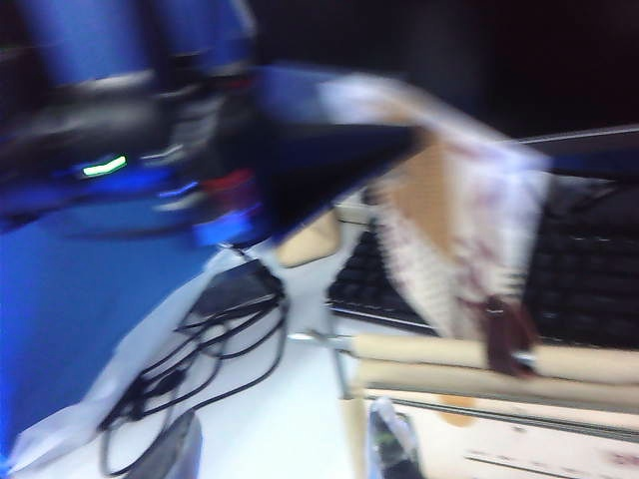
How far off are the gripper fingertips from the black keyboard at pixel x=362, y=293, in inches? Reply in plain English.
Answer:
14.4 inches, roughly.
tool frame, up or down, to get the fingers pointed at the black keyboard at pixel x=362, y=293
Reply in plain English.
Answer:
You'd move down.
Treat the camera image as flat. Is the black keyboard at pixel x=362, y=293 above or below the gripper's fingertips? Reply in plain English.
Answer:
The black keyboard at pixel x=362, y=293 appears above the gripper's fingertips in the camera image.
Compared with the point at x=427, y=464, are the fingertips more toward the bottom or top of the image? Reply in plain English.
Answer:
The fingertips are nearer the top of the image than the point at x=427, y=464.
